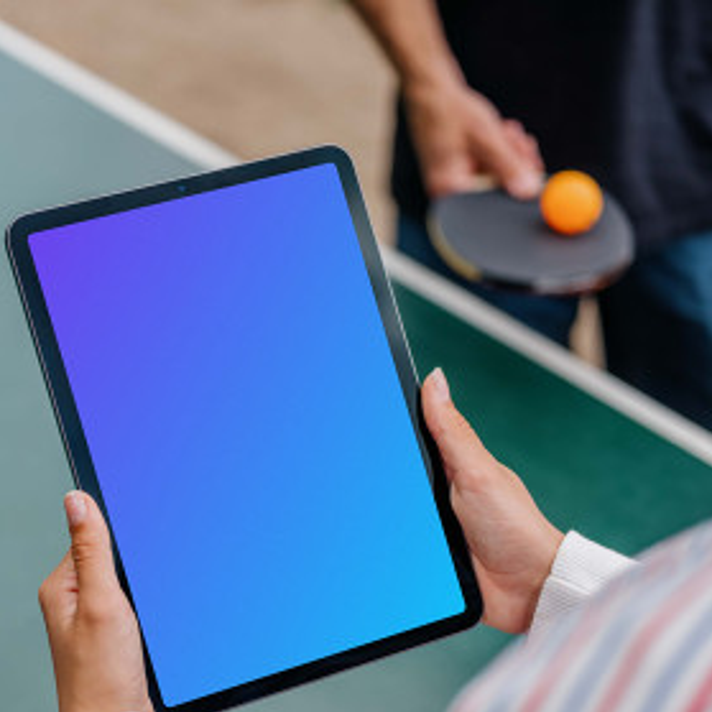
> What's the distance from my viewpoint to the black ping pong paddle @ x=529, y=246? Give it in m. Use a full sentence.
The black ping pong paddle @ x=529, y=246 lies at roughly 1.44 m from the camera.
> From where this photo was taken, how far away is the blue jeans? Give it in m. Use a full sentence.
The distance between the lens and the blue jeans is 1.66 m.
> Which of the surface at x=611, y=236 or the surface at x=75, y=274 is the shorter distance from the camera? Use a full sentence.
From the camera's viewpoint, the closer of the surface at x=611, y=236 and the surface at x=75, y=274 is the surface at x=75, y=274.
> Give the depth of the tablet @ x=248, y=424 relative to the camera. Give it in m. Use a full sentence.
The scene depth at the tablet @ x=248, y=424 is 1.15 m.
> Who's farther from the camera here, the surface at x=118, y=322 or the surface at x=560, y=210? Use a full sentence.
Out of the surface at x=118, y=322 and the surface at x=560, y=210, the one further from the camera is the surface at x=560, y=210.
> How far from the blue jeans @ x=697, y=330 is the tablet @ x=248, y=424? Give it in m. Use a full sentence.
Going straight from the tablet @ x=248, y=424 to the blue jeans @ x=697, y=330 covers 0.61 m.
